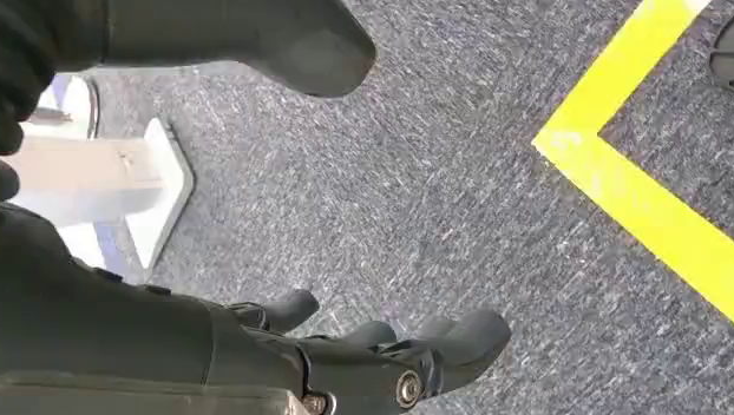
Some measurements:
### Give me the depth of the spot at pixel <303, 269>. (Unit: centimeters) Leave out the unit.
92.7

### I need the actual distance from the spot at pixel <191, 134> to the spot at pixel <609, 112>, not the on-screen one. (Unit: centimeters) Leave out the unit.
95.3

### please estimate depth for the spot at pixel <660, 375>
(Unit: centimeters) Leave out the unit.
53.5

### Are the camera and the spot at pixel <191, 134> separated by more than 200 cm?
No.

